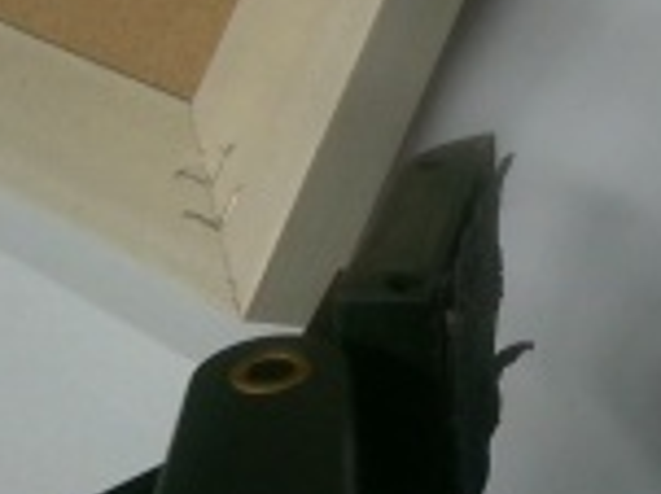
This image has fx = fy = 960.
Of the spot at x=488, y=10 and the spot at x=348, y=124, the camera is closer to the spot at x=348, y=124.
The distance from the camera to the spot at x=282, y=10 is 143 millimetres.
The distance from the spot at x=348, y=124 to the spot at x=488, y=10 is 38 millimetres.
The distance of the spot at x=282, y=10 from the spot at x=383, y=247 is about 71 millimetres.
